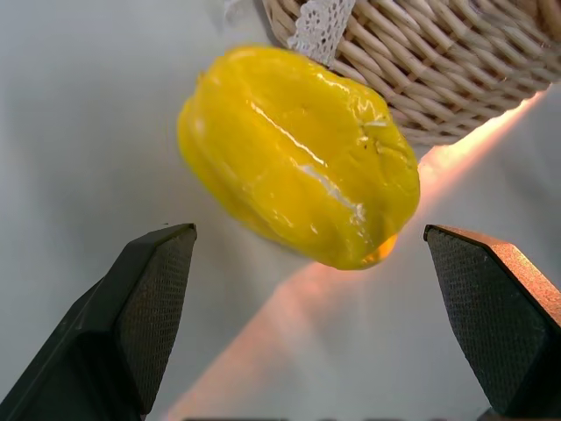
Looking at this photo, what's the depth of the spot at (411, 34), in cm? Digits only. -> 14.7
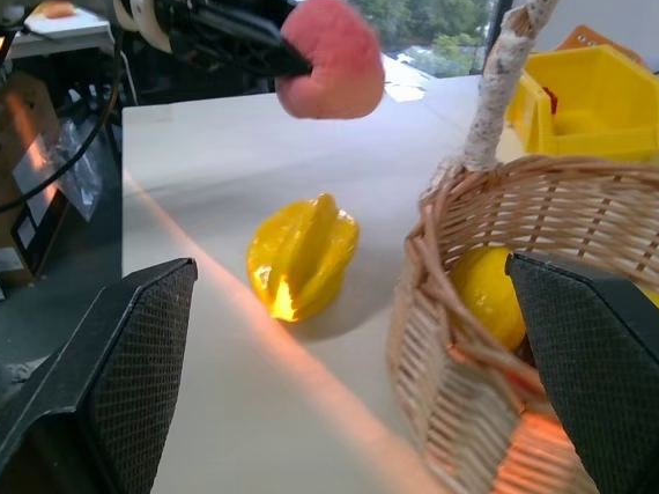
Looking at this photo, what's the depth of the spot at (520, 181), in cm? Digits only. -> 28.8
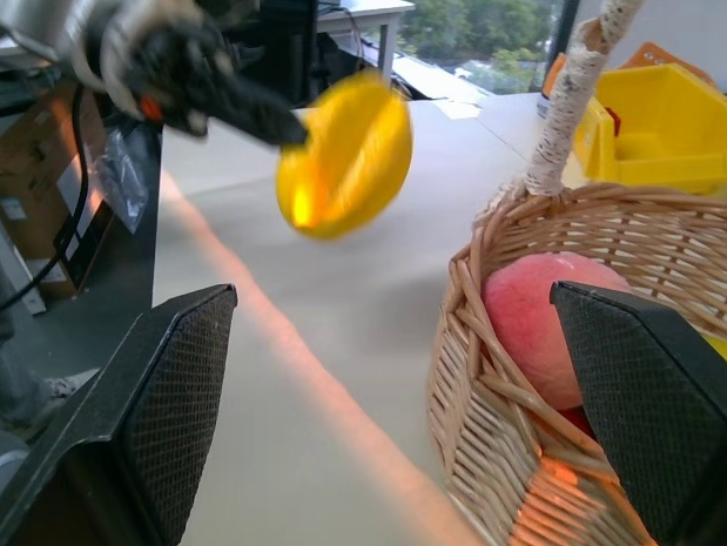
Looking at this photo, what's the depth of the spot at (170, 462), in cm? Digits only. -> 6.5
